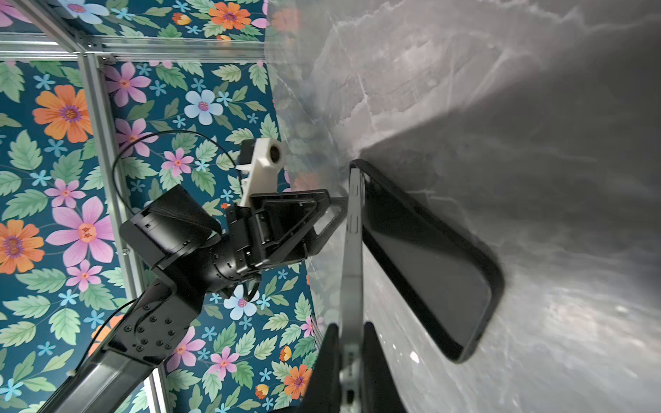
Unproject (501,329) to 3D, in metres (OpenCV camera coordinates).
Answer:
(0.085, 0.057, 0.115)

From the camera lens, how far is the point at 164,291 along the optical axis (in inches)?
10.59

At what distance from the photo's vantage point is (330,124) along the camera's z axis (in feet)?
0.930

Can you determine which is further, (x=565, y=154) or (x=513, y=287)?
(x=513, y=287)

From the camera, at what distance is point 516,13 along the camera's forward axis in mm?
81

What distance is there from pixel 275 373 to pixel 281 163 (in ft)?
2.168

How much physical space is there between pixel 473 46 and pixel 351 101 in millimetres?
132

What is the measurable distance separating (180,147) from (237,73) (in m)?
0.247

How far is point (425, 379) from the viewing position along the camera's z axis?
7.61 inches

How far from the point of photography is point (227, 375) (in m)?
0.686

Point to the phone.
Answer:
(352, 250)

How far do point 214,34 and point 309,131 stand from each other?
1.487ft

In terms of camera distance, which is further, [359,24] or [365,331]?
[359,24]

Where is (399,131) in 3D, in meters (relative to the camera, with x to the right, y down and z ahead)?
(0.048, -0.049, 0.162)

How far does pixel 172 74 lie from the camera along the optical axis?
64.3 centimetres

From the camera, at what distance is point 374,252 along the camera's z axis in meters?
0.226

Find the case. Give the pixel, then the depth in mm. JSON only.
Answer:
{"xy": [428, 257], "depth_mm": 157}

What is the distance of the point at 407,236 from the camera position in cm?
17.4

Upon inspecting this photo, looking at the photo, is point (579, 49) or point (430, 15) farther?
point (430, 15)
